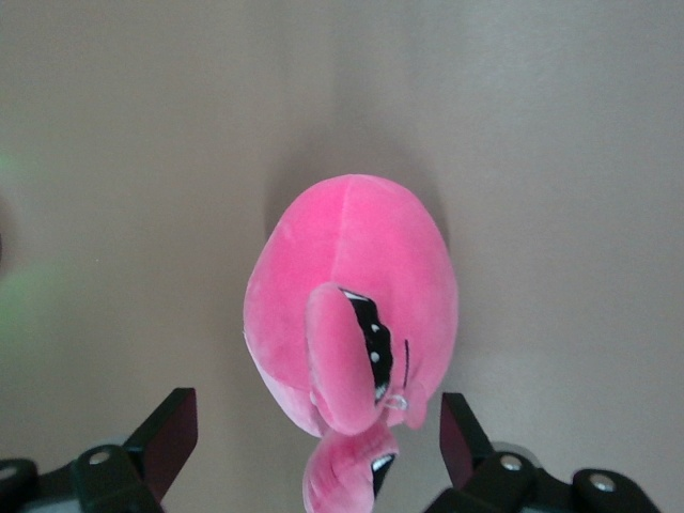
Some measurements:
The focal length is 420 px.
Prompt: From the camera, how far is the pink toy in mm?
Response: 161

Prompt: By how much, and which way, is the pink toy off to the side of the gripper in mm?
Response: 11 to the right

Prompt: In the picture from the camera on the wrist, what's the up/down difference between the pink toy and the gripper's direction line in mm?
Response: 39 up

